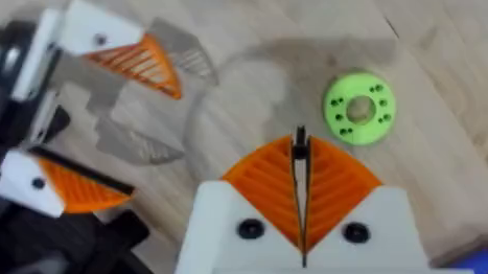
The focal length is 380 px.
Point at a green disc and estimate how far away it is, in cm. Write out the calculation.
Location: (359, 101)
Edge pixels: (359, 72), (359, 144)
Size in the image = 144 - 72 = 72 px
Actual size ~ 8.9 cm
Distance = focal length * actual size / size in the image = 380 * 8.9 / 72 = 47.0 cm
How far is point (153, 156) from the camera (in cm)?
48.4
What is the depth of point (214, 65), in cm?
46.4
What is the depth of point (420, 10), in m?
0.466
